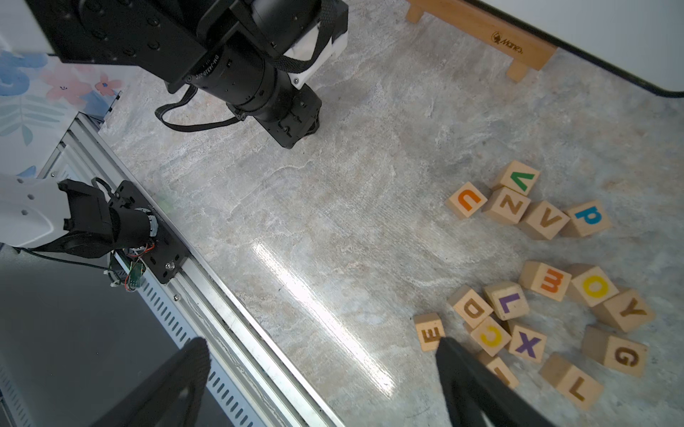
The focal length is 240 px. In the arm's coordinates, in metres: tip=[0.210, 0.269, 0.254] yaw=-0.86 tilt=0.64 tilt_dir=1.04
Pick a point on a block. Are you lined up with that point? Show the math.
Block: pixel (583, 390)
Going straight down, the gripper lands at: (370, 279)
Error right in the picture: about 0.210 m
Error up in the picture: about -0.091 m
Picture right, in the arm's axes = (cos(yaw), sin(yaw)) = (cos(-0.86), sin(-0.86)) = (0.652, -0.758)
Picture up, in the arm's axes = (-sin(yaw), cos(yaw)) = (0.758, 0.652)
Move = error right * picture right + error up * picture up = 0.210 * (0.652, -0.758) + (-0.091) * (0.758, 0.652) = (0.068, -0.219) m
Goal = tip + move = (0.210, 0.269) + (0.068, -0.219) = (0.278, 0.050) m
Length of the move = sqrt(0.068^2 + (-0.219)^2) = 0.229 m
Lined up (within 0.02 m)? 0.229 >= 0.02, so no
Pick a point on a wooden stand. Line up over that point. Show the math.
Wooden stand: pixel (530, 52)
Going straight down, the gripper lands at: (370, 279)
Error right in the picture: about 0.180 m
Error up in the picture: about 0.232 m
Picture right, in the arm's axes = (cos(yaw), sin(yaw)) = (cos(-0.86), sin(-0.86)) = (0.652, -0.758)
Picture up, in the arm's axes = (-sin(yaw), cos(yaw)) = (0.758, 0.652)
Move = error right * picture right + error up * picture up = 0.180 * (0.652, -0.758) + 0.232 * (0.758, 0.652) = (0.293, 0.015) m
Goal = tip + move = (0.210, 0.269) + (0.293, 0.015) = (0.503, 0.284) m
Length of the move = sqrt(0.293^2 + 0.015^2) = 0.293 m
Already lined up (within 0.02 m)? 0.293 >= 0.02, so no
